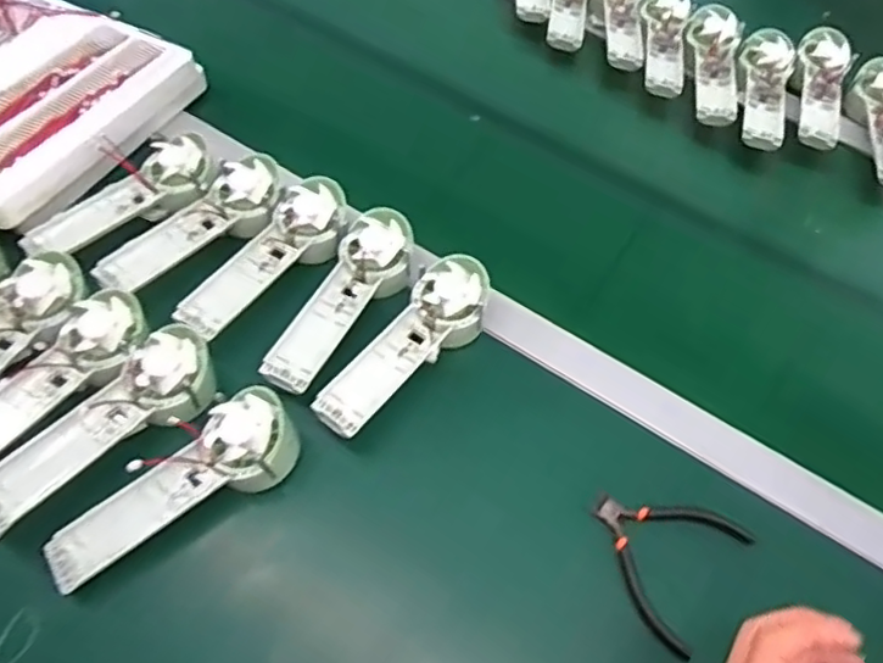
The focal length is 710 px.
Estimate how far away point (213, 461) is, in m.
0.497
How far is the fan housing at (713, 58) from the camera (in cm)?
83.1
